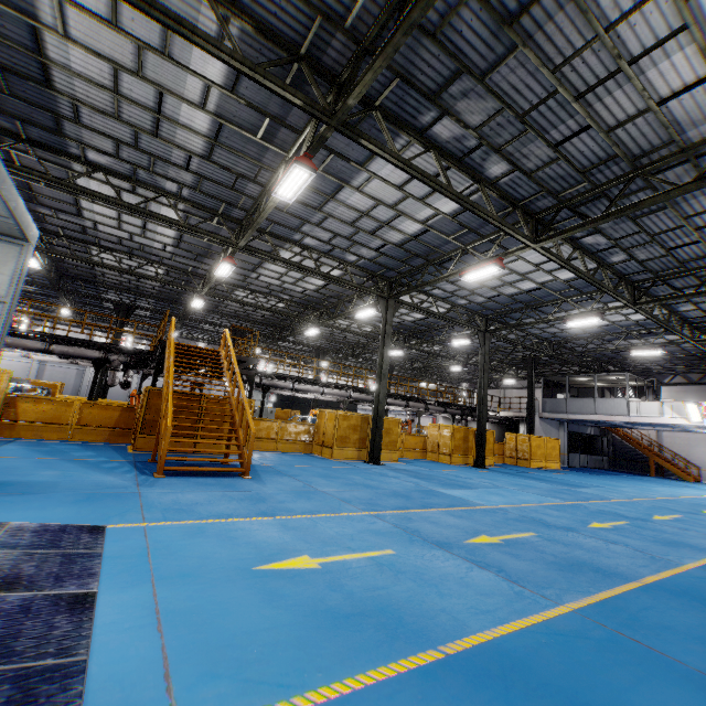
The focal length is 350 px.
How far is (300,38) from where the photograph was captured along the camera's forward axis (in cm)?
708

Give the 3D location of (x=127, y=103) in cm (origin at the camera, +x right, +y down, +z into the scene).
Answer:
(-582, -644, 910)

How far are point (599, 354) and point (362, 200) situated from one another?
2593 cm

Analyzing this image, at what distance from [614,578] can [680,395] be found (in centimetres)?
3601

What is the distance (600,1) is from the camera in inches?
235

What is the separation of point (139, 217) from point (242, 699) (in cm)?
1687

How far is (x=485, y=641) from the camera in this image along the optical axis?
124 inches

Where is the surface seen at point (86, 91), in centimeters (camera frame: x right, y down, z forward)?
(-670, -659, 888)

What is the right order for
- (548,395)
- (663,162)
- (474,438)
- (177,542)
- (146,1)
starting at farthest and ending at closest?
(548,395)
(474,438)
(663,162)
(146,1)
(177,542)

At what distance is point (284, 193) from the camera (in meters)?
9.66

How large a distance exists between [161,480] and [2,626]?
5.95m

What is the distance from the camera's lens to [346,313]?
21.0 meters

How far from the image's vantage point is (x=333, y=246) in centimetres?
1529

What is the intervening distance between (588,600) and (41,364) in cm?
4370

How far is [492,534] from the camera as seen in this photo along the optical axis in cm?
665

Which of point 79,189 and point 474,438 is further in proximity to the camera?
point 474,438

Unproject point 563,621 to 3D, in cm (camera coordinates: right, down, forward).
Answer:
(218, 278, 366)

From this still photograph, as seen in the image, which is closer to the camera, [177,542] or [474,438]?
[177,542]

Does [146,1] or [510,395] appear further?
[510,395]

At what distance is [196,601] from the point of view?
328 centimetres

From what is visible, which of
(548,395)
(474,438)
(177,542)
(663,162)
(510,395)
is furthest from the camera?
(510,395)

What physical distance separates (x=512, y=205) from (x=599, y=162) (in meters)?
2.39

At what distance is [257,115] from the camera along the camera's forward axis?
9039 mm
